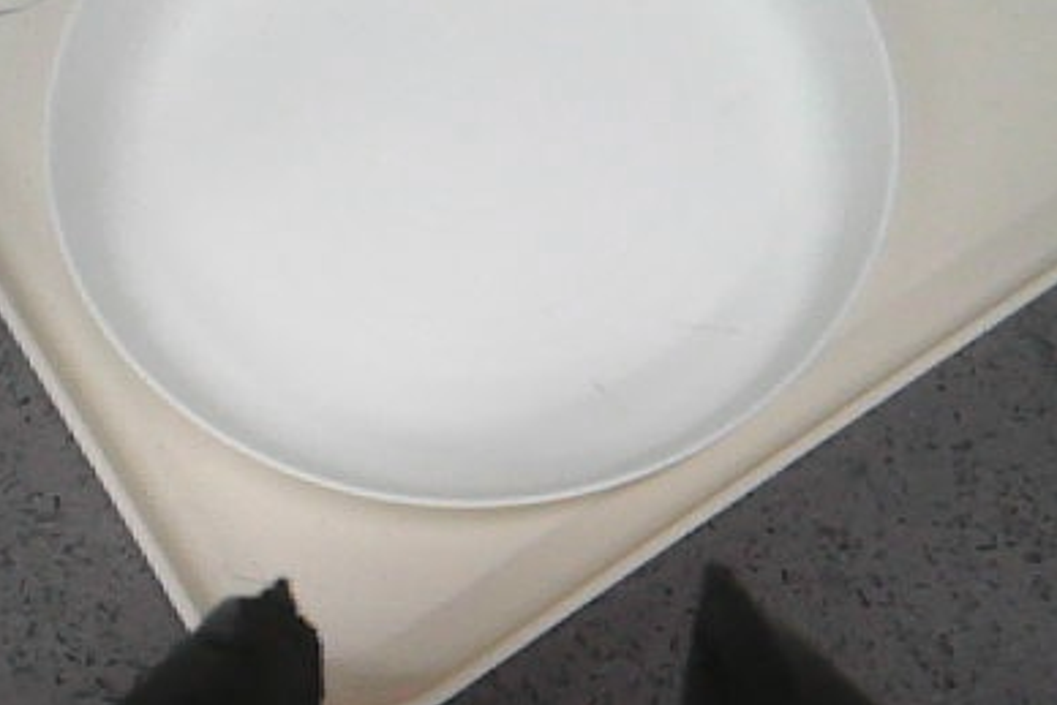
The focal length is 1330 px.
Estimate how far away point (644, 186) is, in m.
0.305
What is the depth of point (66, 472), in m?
0.281
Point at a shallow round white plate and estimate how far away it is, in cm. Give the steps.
Position in the image: (475, 110)
Edges: (50, 151), (894, 151)
Size in pixels = 894 − 50 = 844 px
Real size ≈ 18.4 cm
Depth = focal length × real size / size in pixels = 1330 × 18.4 / 844 = 29.0 cm
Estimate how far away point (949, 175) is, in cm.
30.7
